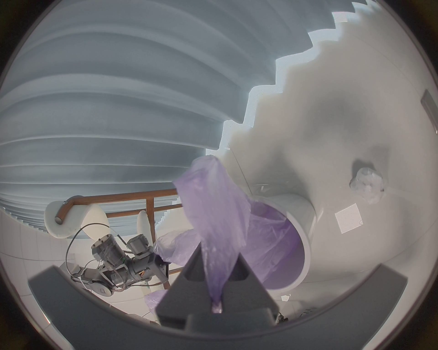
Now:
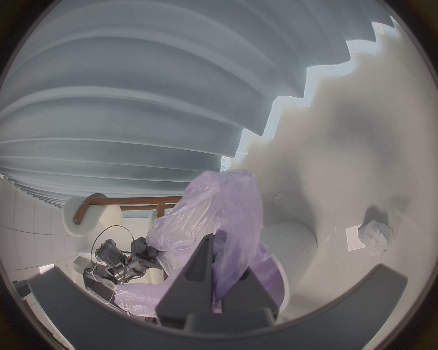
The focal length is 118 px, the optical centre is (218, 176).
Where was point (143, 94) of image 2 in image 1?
[133, 82]
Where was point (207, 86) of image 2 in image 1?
[191, 78]
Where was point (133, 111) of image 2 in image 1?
[119, 106]
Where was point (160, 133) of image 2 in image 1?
[146, 127]
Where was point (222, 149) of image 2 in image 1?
[206, 141]
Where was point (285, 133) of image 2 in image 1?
[263, 118]
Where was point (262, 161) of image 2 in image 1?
[245, 148]
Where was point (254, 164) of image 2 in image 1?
[238, 152]
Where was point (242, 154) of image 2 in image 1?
[225, 149]
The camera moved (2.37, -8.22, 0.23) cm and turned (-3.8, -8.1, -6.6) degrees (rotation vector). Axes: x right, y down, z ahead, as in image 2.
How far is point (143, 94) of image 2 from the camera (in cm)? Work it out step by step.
In image 1: (133, 82)
Lens distortion: too large to triangulate
Estimated depth ≈ 22.5 cm
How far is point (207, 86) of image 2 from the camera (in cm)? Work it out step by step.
In image 1: (191, 78)
Lens distortion: too large to triangulate
Estimated depth ≈ 29.2 cm
